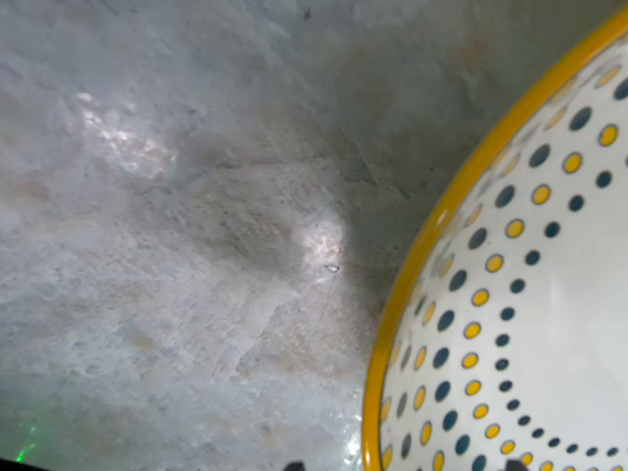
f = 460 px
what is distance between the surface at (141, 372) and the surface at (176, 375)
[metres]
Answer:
0.009 metres
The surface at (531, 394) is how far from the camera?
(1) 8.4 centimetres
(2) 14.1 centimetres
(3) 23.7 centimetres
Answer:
2
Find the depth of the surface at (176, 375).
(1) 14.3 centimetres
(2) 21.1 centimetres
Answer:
1
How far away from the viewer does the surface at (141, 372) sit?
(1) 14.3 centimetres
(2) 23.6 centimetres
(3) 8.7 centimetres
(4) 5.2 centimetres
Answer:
1
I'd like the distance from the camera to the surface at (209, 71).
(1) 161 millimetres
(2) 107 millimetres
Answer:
2
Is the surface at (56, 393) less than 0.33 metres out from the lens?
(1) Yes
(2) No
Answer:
1
